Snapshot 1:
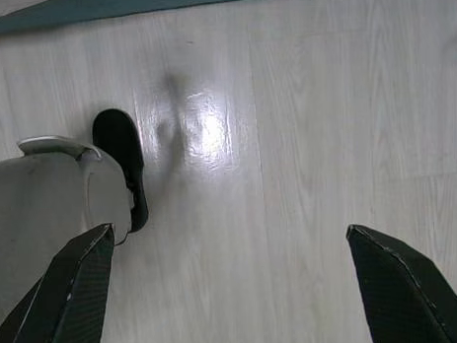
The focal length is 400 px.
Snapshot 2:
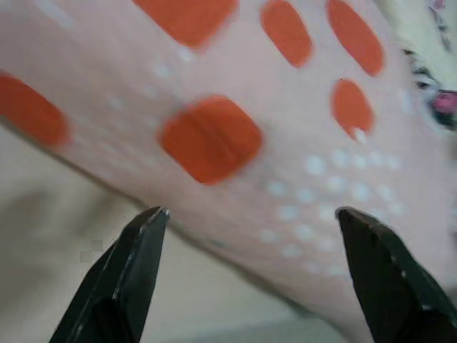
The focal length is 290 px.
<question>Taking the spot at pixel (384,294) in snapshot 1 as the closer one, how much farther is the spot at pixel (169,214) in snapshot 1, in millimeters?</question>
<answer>546</answer>
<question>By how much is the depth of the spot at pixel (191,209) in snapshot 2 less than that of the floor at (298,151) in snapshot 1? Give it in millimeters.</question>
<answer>456</answer>
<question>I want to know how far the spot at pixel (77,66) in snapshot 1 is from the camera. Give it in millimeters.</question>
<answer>581</answer>
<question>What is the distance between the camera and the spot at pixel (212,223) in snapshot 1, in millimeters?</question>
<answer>653</answer>
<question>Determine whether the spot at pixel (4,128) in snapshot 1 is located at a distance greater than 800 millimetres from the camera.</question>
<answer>No</answer>
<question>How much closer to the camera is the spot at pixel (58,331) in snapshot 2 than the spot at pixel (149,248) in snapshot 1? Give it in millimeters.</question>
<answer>581</answer>
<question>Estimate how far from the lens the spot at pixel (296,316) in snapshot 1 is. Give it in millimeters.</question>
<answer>701</answer>
